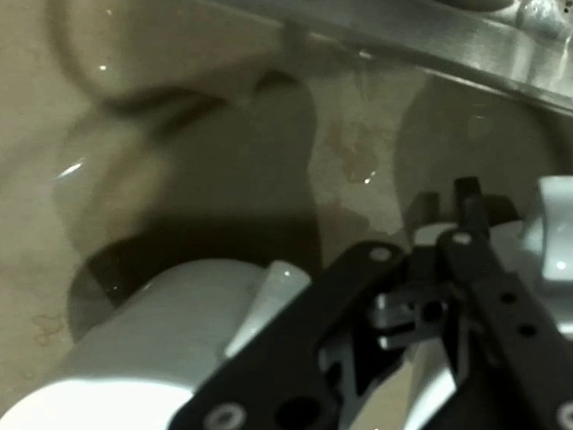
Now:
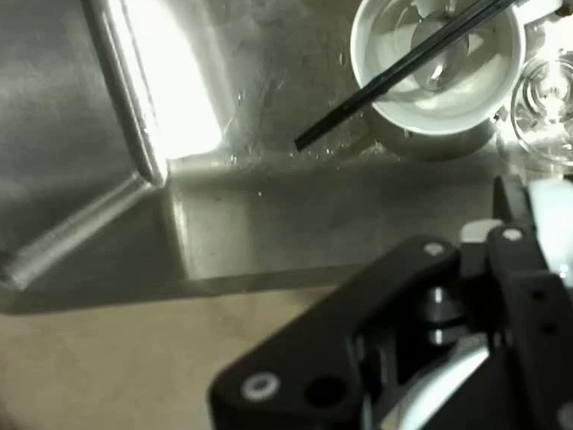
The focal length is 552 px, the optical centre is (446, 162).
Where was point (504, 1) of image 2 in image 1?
out of view
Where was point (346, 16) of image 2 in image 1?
out of view
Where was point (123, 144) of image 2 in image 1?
out of view
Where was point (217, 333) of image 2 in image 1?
[92, 30]
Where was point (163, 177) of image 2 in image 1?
out of view
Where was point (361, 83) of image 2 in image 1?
out of view
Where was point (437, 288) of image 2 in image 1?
on the gripper
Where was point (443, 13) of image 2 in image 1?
out of view
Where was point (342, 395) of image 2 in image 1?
on the gripper
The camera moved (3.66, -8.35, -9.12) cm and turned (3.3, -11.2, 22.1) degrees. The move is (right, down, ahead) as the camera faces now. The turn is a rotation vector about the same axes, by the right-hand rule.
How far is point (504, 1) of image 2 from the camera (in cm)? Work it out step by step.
In image 1: out of view, so can't triangulate
Estimated depth ≈ 33.2 cm
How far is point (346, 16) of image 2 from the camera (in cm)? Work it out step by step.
In image 1: out of view, so can't triangulate
Estimated depth ≈ 42.9 cm
